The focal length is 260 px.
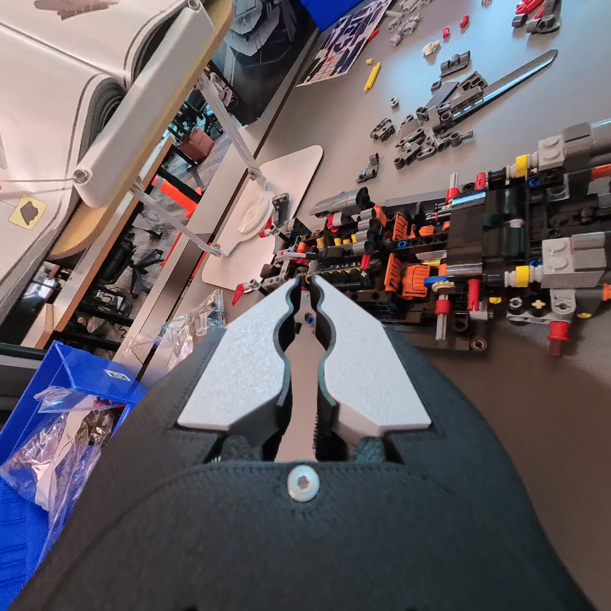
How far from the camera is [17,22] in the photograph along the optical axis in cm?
21.4

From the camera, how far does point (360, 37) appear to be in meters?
0.401

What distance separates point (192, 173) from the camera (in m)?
3.926

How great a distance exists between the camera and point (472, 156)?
0.656ft

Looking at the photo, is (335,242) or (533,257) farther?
(335,242)

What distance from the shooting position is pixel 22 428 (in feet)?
1.372

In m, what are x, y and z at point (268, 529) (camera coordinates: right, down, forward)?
(-0.006, 0.038, 0.043)

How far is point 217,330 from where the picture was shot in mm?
94

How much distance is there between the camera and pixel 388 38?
353mm

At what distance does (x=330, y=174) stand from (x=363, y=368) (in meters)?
0.291

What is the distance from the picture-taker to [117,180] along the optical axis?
0.735ft

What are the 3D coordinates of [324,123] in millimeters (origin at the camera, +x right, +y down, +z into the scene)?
(28, -261, 368)

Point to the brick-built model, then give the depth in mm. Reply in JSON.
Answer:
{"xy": [430, 251], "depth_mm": 159}

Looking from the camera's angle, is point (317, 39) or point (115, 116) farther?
point (317, 39)

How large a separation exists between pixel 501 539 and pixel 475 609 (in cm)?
1.1

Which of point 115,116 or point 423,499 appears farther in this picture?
point 115,116

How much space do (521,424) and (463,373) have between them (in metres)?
0.033

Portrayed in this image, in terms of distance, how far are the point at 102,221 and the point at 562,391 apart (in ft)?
1.105

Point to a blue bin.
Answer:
(66, 380)
